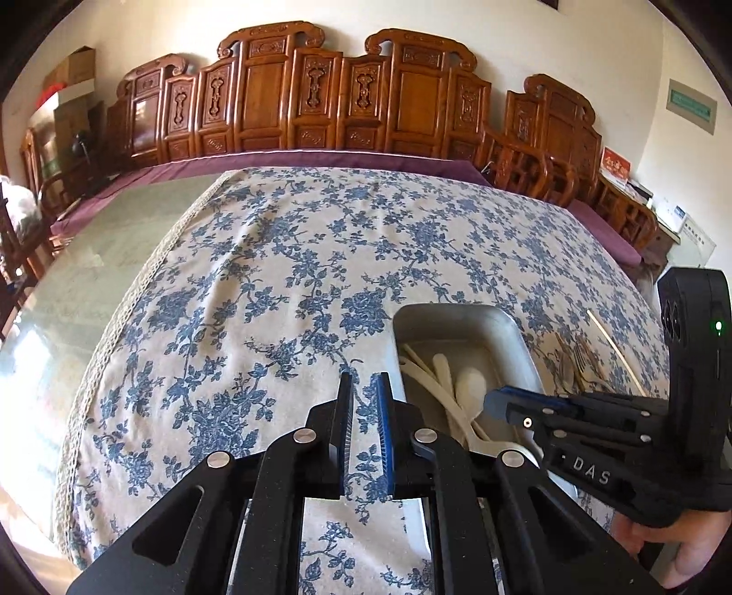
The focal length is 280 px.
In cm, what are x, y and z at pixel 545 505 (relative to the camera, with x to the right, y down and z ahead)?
(4.6, 4.9, 4.8)

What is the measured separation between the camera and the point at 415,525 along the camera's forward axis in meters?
0.16

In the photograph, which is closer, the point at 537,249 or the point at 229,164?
the point at 537,249

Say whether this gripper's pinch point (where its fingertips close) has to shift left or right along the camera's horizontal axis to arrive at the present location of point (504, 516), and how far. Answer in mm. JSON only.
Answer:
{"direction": "right", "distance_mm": 35}

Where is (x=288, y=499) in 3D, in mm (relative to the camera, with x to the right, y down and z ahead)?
(-18, 45, 55)

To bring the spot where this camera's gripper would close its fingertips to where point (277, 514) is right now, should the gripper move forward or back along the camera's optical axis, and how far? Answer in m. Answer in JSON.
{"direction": "back", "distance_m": 0.081}

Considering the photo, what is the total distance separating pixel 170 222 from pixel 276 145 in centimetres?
90.2

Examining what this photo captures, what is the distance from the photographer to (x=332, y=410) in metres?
0.10

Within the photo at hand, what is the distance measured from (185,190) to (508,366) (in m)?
0.69

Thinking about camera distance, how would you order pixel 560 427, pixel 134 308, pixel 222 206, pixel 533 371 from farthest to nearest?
pixel 222 206 → pixel 134 308 → pixel 533 371 → pixel 560 427

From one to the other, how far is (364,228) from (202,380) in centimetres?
31.4

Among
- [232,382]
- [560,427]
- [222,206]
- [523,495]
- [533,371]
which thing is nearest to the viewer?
[523,495]

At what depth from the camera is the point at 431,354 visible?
0.27m

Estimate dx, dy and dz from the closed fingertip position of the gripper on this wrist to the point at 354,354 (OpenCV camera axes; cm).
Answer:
(-1.1, 0.6, 13.7)

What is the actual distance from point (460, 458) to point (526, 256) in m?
0.46

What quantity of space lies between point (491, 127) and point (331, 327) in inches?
54.89

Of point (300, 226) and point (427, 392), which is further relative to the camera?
point (300, 226)

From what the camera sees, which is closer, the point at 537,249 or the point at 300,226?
the point at 300,226

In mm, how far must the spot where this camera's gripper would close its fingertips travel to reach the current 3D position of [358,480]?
109

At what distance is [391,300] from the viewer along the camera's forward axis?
0.32 metres

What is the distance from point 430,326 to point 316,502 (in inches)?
7.30

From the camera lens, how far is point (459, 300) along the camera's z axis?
33.3 centimetres

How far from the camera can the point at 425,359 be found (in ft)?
0.87

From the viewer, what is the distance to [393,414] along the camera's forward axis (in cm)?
9.2

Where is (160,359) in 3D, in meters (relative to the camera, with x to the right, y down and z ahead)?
(-0.212, 0.049, 0.233)

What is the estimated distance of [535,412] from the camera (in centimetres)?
13.8

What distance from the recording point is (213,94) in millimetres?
892
